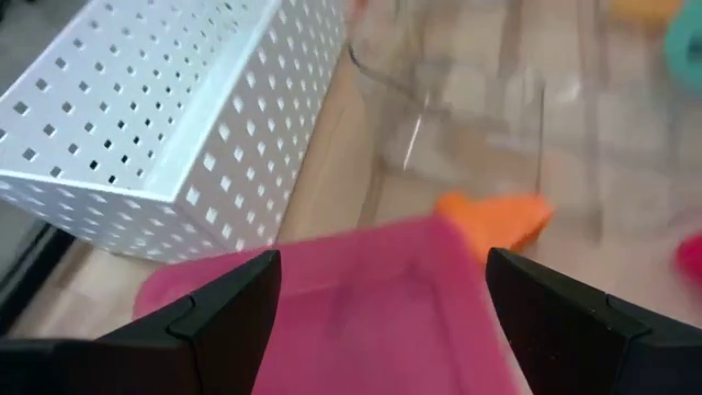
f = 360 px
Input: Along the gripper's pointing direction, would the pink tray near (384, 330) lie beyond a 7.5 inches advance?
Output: no
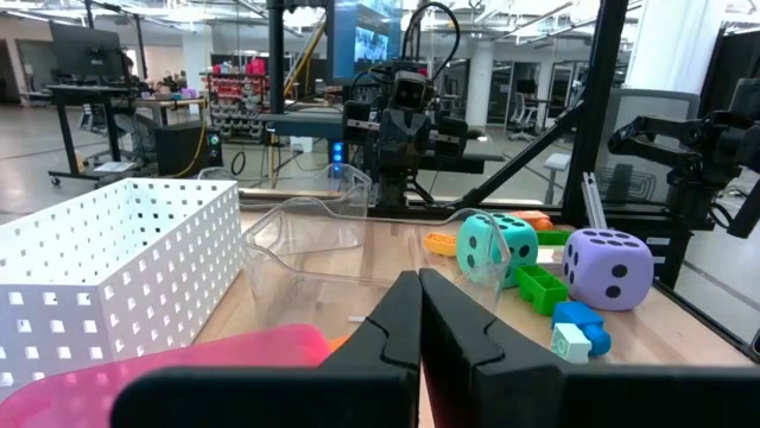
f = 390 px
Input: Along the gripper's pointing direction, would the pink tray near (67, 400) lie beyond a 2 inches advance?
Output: yes
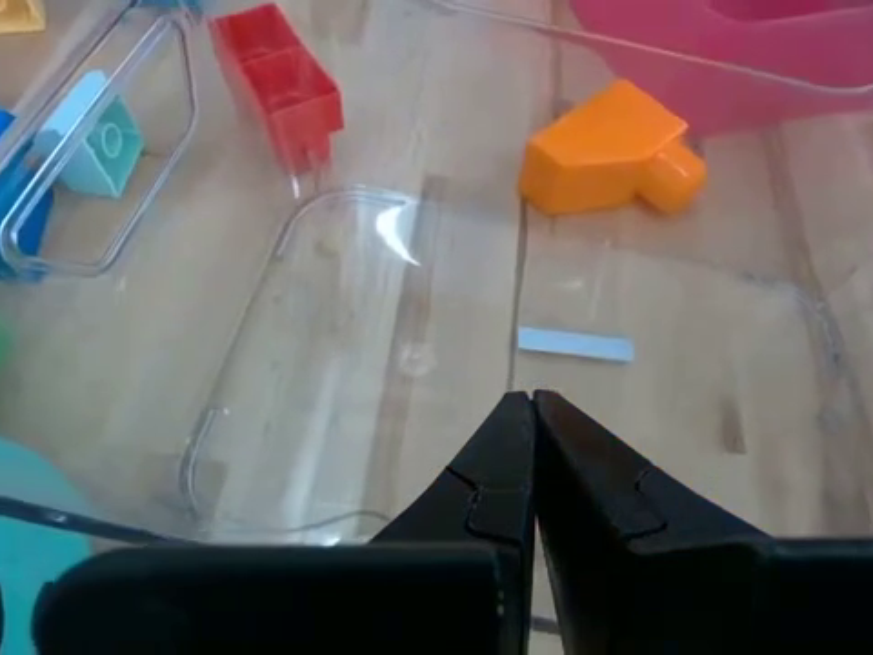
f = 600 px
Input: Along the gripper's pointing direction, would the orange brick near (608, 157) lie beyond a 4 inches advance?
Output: yes
